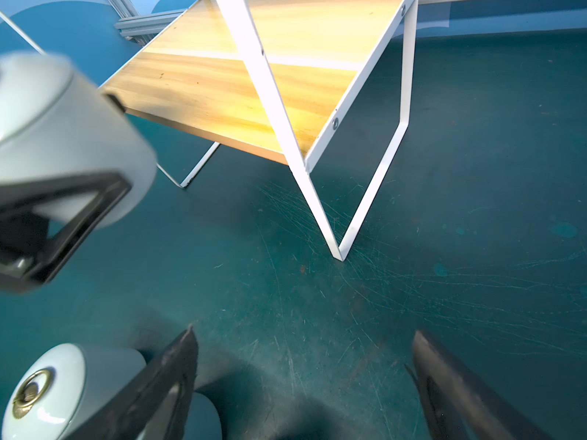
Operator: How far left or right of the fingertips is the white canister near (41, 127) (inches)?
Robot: left 5.0 inches
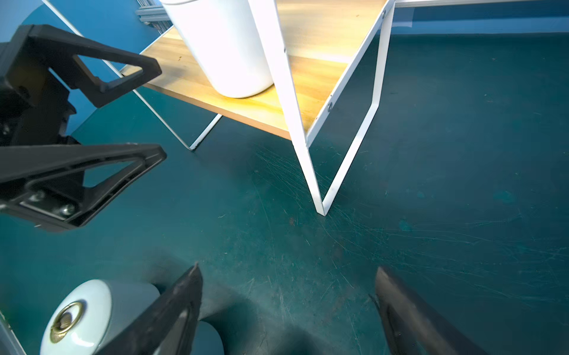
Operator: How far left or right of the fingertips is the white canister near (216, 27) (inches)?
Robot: left 1.8 inches
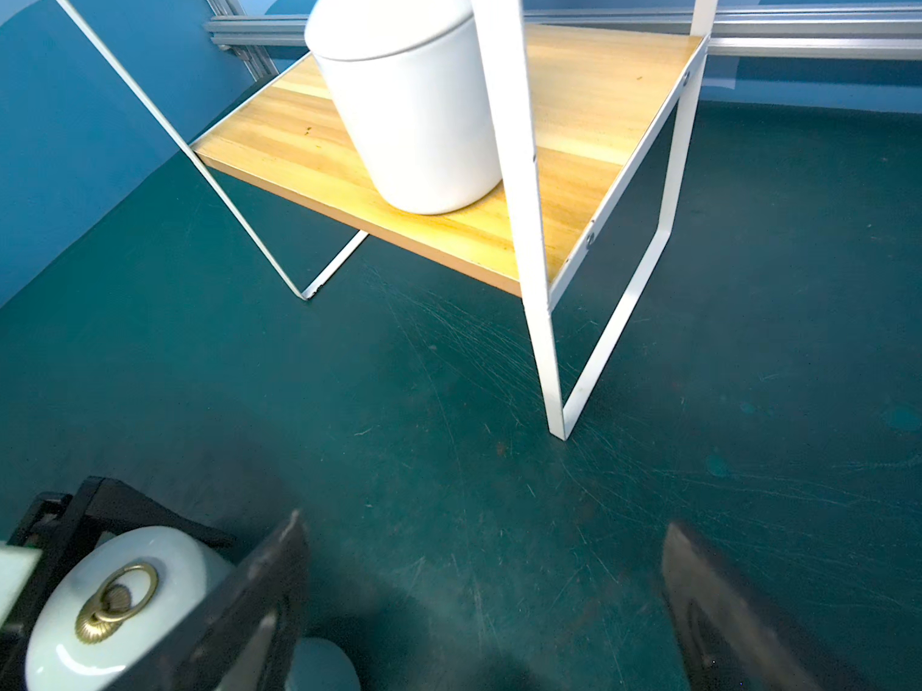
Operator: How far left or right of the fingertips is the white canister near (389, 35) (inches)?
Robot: left 1.3 inches
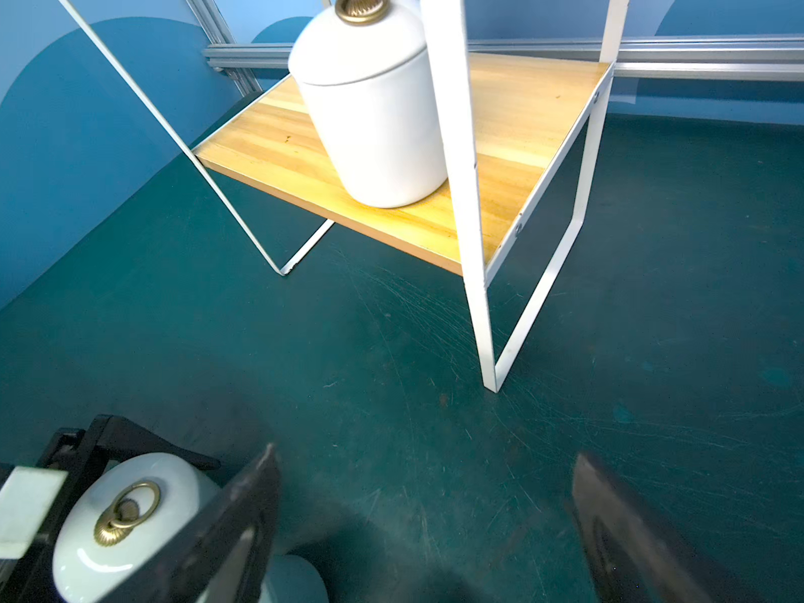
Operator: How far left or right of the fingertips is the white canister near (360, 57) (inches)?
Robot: left 1.0 inches
